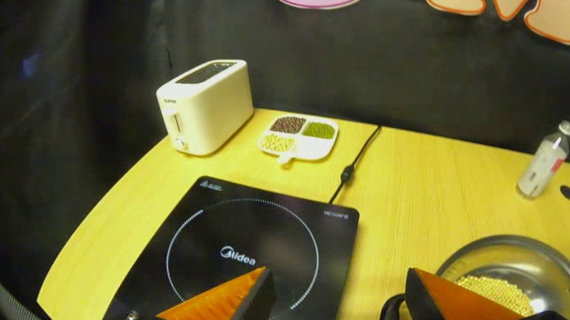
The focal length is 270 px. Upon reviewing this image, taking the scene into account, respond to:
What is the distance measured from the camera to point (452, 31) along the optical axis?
0.364 metres

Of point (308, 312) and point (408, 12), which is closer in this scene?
point (308, 312)

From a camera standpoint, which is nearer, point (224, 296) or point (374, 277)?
point (224, 296)

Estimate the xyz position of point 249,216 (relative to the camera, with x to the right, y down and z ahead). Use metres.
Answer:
(-0.052, 0.088, 0.359)

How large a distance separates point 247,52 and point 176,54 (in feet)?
0.807

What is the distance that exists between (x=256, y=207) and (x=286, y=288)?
0.455 feet

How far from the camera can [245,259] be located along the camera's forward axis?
304 mm

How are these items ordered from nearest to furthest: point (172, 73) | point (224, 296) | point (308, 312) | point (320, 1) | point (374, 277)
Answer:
1. point (224, 296)
2. point (308, 312)
3. point (374, 277)
4. point (320, 1)
5. point (172, 73)

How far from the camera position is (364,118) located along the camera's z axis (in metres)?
0.603

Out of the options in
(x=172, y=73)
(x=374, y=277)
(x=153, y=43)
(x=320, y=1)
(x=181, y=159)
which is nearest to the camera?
(x=374, y=277)

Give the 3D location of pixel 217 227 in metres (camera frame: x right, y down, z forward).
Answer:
(-0.096, 0.104, 0.345)

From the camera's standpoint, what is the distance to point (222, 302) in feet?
0.366

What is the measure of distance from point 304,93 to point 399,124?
0.246m

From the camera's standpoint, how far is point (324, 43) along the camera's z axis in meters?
0.512

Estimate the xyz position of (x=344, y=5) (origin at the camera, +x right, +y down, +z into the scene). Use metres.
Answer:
(0.100, -0.351, 0.432)

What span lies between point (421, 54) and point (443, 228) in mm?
377

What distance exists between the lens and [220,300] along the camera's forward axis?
0.371 feet

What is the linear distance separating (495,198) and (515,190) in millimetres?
78

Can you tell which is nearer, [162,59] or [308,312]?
[308,312]

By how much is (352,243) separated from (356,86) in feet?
1.304

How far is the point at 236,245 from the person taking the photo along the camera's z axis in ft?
1.056

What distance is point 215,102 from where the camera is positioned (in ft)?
1.655

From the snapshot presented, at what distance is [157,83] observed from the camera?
715mm
